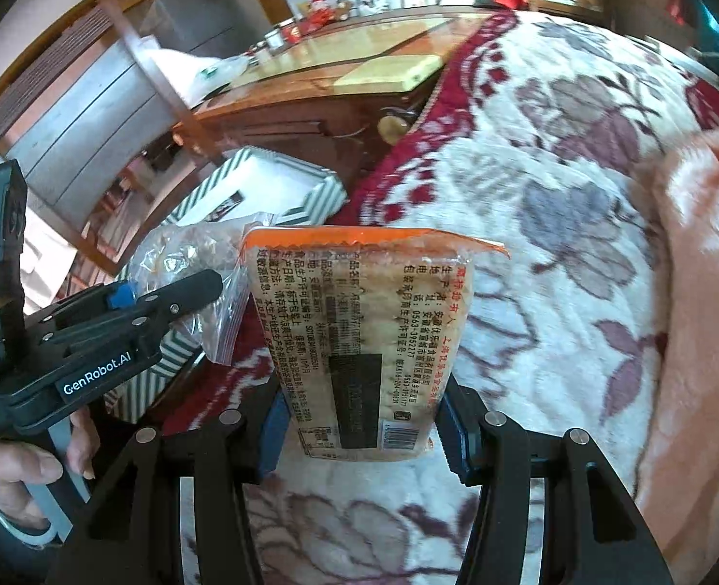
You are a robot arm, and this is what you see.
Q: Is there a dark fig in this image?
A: no
